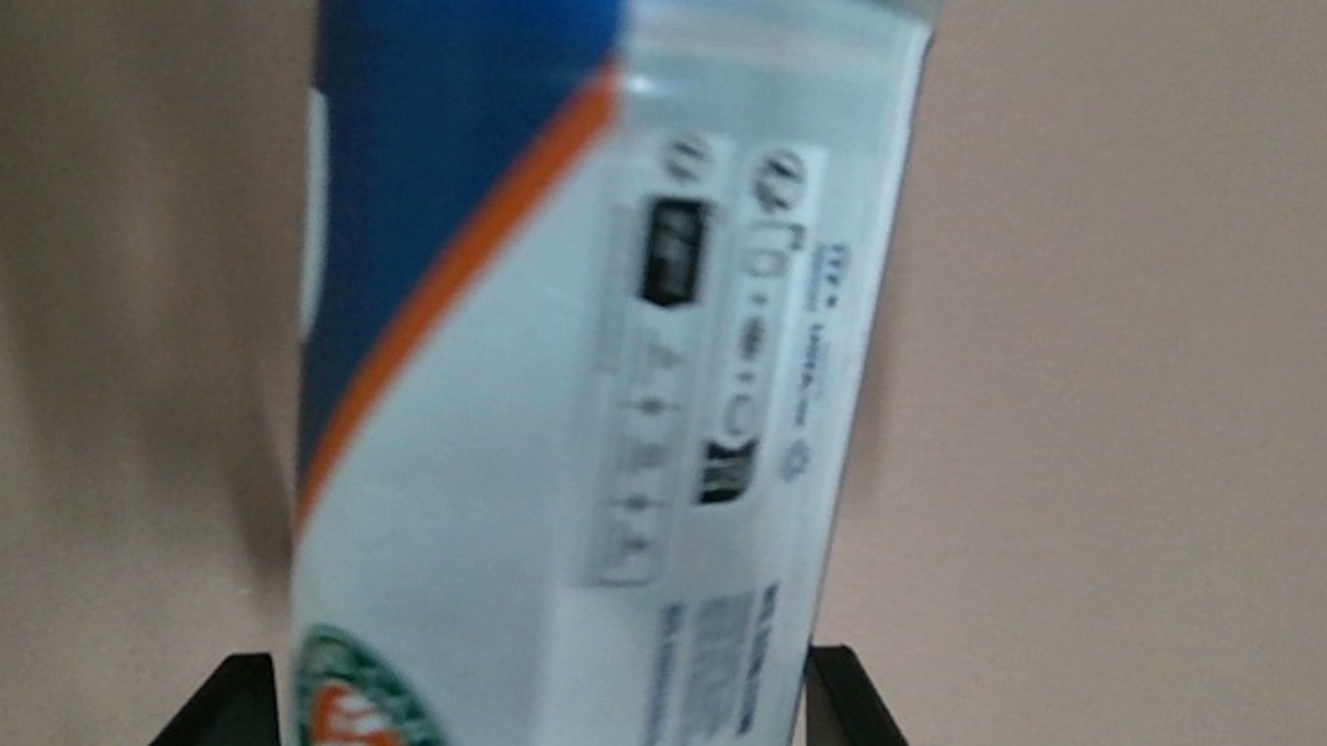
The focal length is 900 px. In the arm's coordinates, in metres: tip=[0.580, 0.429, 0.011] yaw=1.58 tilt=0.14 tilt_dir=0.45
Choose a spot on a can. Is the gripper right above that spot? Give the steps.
Can: at (610, 119)
Going straight down, the gripper lands at: (543, 627)
Gap right in the picture ≈ 0.009 m
Gap up in the picture ≈ 0.097 m
Picture right, in the arm's axes = (cos(yaw), sin(yaw)) = (cos(1.58), sin(1.58)) = (-0.009, 1.000)
Picture up, in the arm's axes = (-sin(yaw), cos(yaw)) = (-1.000, -0.009)
Move = gap right * picture right + gap up * picture up = 0.009 * (-0.009, 1.000) + 0.097 * (-1.000, -0.009) = (-0.097, 0.008) m
Target = tip + move = (0.580, 0.429) + (-0.097, 0.008) = (0.483, 0.437) m
Distance to move = sqrt((-0.097)^2 + 0.008^2) = 0.097 m
Lined up (within 0.02 m)? 0.097 >= 0.02, so no
